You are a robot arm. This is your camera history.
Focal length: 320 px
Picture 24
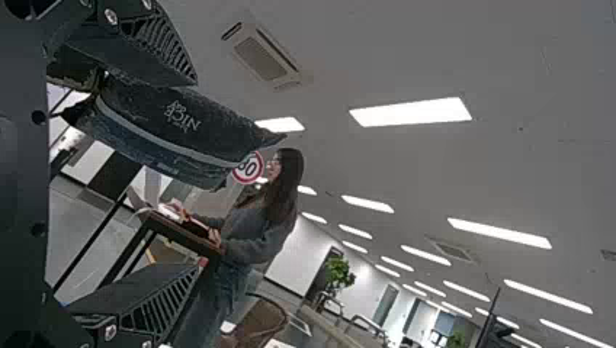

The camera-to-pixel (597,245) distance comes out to 3.2 m.
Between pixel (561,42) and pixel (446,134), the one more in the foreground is pixel (561,42).
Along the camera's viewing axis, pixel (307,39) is 2.7 m out.
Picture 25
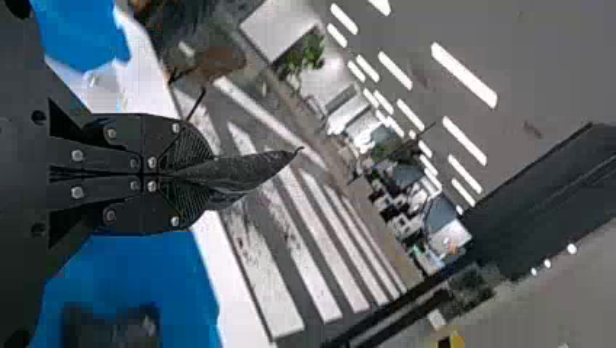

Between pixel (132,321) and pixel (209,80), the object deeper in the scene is pixel (209,80).
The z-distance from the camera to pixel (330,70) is 7.5 m.
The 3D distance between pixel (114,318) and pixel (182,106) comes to 2.7 m.
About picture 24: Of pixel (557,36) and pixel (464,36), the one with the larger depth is pixel (464,36).
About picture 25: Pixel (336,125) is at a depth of 7.8 m.
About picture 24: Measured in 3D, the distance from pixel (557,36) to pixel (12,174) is 2.2 m.
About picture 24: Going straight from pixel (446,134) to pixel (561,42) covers 1.3 m.
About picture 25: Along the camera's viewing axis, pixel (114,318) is 0.3 m out.
